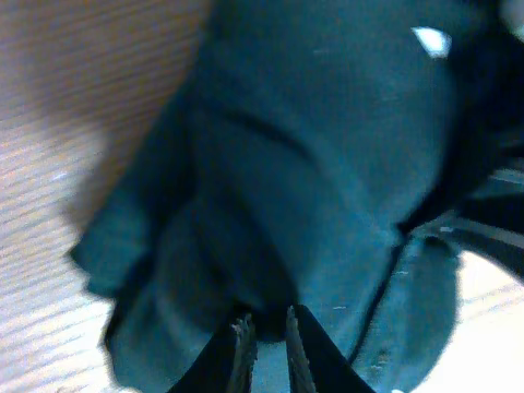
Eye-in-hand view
Pointing the TCP at the garment @ (288,163) means moving it in the image up.
Ignoring sideways offset, the garment @ (288,163) is ahead of the fingertips along the tool axis by 0.046 m.
